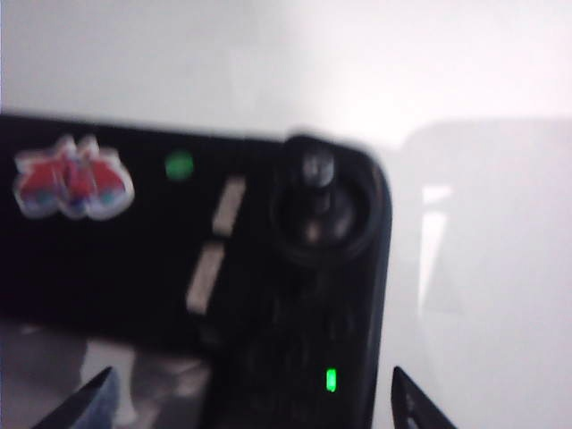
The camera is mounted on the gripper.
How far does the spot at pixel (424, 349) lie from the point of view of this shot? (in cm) 13.1
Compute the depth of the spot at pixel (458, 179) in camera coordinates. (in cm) 16.0
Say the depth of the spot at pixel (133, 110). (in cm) 19.9
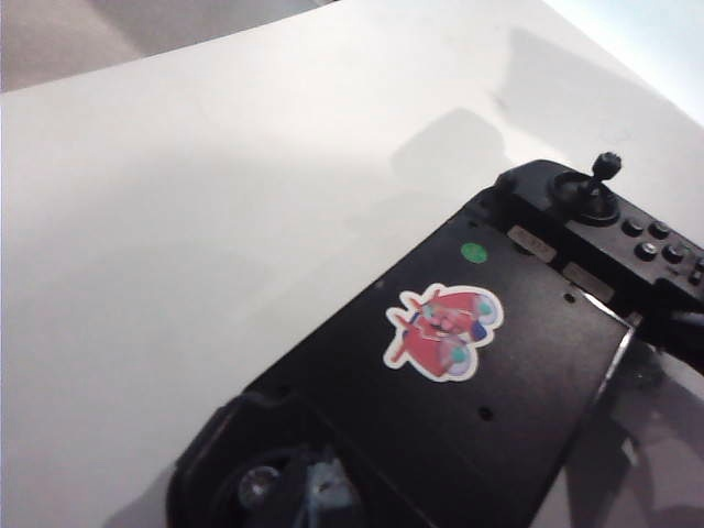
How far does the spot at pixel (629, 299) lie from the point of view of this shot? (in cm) 19.8
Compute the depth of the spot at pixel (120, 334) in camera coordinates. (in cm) 16.3
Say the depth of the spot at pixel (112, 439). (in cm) 14.6
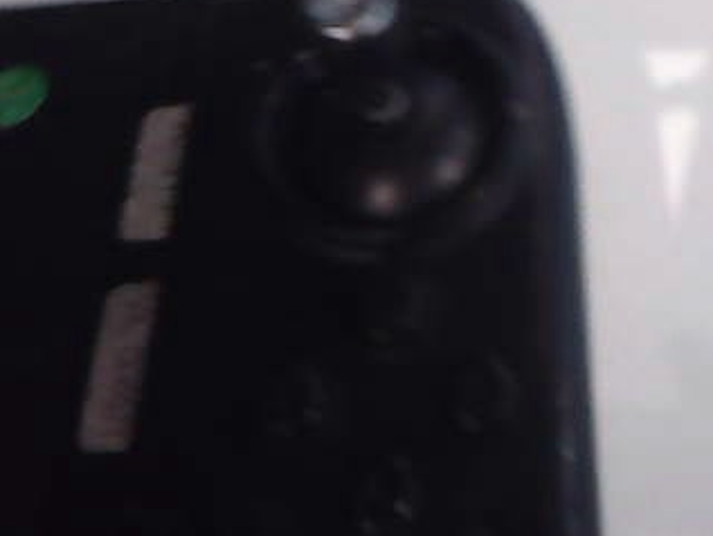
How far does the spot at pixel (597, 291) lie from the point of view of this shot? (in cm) 14.1
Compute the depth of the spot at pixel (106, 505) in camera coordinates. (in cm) 10.4
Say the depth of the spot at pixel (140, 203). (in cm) 12.3
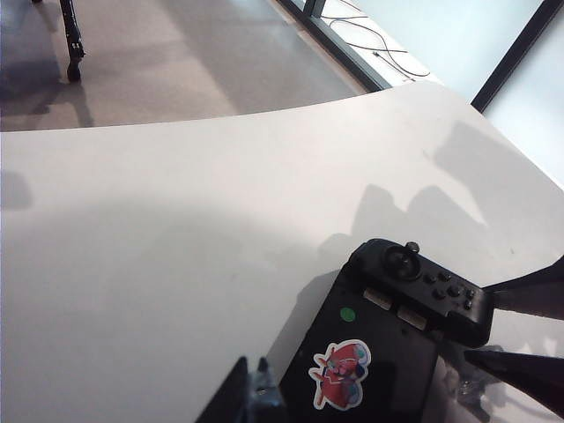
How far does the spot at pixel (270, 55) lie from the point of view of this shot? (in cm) 202.2
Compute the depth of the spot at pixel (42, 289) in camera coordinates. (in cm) 25.1
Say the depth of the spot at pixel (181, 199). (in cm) 32.6
